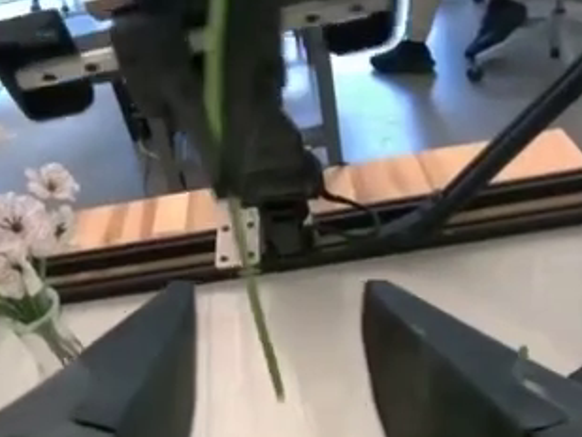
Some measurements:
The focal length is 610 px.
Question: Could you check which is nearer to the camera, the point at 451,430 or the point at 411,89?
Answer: the point at 451,430

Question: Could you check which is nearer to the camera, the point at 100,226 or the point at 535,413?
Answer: the point at 535,413

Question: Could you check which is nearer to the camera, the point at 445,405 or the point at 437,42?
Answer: the point at 445,405

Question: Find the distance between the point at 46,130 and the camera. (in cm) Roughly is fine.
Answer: 308cm

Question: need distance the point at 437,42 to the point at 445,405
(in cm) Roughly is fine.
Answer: 333cm

